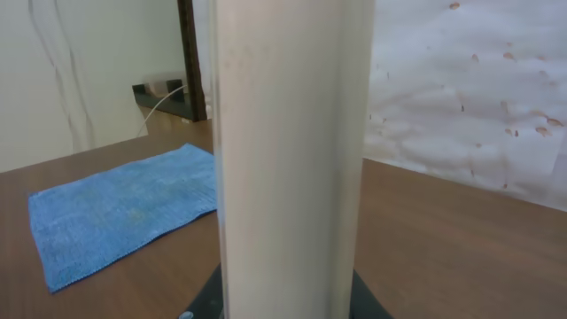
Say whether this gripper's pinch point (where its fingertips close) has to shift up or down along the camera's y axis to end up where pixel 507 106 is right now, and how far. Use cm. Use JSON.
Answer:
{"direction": "up", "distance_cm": 10.1}

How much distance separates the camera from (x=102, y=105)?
145.5 centimetres

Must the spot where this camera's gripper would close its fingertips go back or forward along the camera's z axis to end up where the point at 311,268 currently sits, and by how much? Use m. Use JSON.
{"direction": "back", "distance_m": 0.041}

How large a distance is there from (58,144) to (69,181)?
1.061 meters

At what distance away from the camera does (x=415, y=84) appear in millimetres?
450

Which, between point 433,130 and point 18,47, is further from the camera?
point 18,47

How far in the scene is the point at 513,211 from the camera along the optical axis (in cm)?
36.3

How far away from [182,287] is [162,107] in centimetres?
118.1

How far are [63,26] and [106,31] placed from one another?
0.169 metres

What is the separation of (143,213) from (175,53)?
4.709 feet

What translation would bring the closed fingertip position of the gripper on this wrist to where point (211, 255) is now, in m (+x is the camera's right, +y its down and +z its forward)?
(-0.081, 0.077, 0.232)

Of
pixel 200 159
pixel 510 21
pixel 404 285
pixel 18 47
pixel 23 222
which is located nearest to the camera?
pixel 404 285

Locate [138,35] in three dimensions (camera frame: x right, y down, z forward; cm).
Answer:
(-73.4, -64.4, 147.9)

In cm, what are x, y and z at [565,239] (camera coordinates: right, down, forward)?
(30.5, 8.4, 31.0)

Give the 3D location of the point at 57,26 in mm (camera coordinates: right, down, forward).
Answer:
(-985, -593, 1263)

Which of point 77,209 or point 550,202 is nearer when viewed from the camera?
point 550,202

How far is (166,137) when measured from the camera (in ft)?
2.499

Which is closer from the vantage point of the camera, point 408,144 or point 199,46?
point 408,144

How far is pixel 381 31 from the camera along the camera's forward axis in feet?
1.536

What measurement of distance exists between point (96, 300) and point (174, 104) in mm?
1033

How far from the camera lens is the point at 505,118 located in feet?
1.240

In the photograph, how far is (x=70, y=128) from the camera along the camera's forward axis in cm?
138.9

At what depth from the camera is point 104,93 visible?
4.750ft

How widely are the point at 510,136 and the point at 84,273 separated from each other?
21.44 inches

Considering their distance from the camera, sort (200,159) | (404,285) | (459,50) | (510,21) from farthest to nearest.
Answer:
(200,159)
(459,50)
(510,21)
(404,285)

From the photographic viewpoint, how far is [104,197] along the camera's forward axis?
18.74 inches

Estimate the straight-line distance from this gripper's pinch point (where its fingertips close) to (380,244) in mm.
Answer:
261
